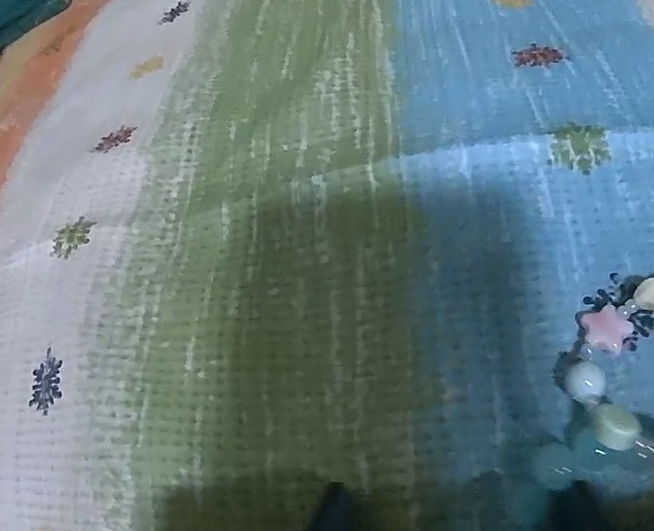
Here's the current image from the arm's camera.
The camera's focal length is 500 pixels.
- At what distance from the camera does the point at (113, 416) appear? No need to be exact.
- 14 cm
- Which is nearer to us in this shot, the point at (381, 56) or the point at (649, 122)?
- The point at (649, 122)
- Can you tell how far the point at (64, 360) is from the camera? No need to be exact.
- 16 cm
